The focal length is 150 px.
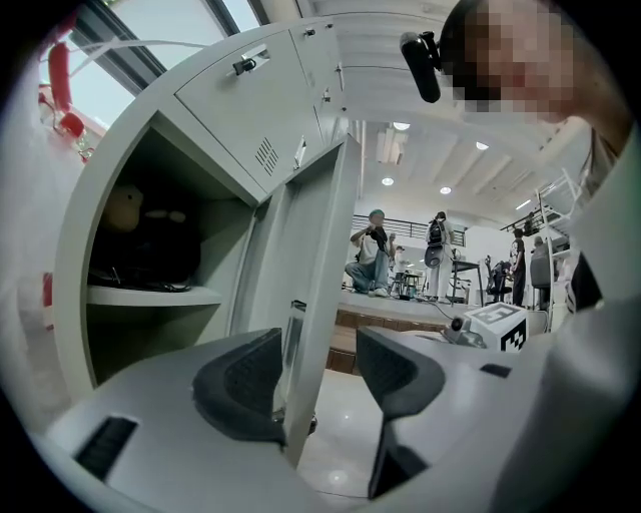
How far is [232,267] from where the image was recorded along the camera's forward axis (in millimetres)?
303

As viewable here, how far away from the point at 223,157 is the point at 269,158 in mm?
128

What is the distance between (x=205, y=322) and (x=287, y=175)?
42.5 cm

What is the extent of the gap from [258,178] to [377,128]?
4.657 m

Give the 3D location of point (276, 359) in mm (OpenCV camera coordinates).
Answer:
(-28, 66, 84)

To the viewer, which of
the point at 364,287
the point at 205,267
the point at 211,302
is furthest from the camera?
the point at 364,287

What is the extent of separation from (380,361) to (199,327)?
0.411 meters

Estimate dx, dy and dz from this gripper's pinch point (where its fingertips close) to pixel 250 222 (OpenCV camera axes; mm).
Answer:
(-154, -123, 187)

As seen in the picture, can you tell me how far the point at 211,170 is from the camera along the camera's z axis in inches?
7.40

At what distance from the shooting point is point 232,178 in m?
0.216

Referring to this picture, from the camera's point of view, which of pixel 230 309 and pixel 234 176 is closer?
pixel 234 176

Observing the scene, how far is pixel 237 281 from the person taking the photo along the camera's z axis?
28.1cm

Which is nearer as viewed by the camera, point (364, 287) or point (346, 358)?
point (346, 358)

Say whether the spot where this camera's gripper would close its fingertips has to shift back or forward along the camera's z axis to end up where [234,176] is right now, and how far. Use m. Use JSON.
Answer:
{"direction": "forward", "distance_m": 0.107}

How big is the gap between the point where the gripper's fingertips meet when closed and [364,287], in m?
1.523

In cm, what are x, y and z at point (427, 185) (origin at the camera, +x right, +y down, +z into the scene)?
(332.5, -219.9, 389.9)

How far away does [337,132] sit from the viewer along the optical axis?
767mm

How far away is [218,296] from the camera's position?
287 mm

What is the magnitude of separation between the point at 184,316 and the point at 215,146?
39.1 cm

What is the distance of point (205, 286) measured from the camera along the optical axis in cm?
30.9

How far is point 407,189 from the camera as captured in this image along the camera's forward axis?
4004 millimetres

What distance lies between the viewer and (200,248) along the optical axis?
1.084 ft

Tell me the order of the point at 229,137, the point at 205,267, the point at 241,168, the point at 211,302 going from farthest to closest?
the point at 205,267 > the point at 211,302 > the point at 241,168 > the point at 229,137

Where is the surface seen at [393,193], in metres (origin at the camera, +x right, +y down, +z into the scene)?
(2.155, -1.855, 4.059)

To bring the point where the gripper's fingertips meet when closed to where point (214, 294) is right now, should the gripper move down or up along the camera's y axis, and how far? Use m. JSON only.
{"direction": "down", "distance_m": 0.029}

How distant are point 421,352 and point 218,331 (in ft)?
1.248
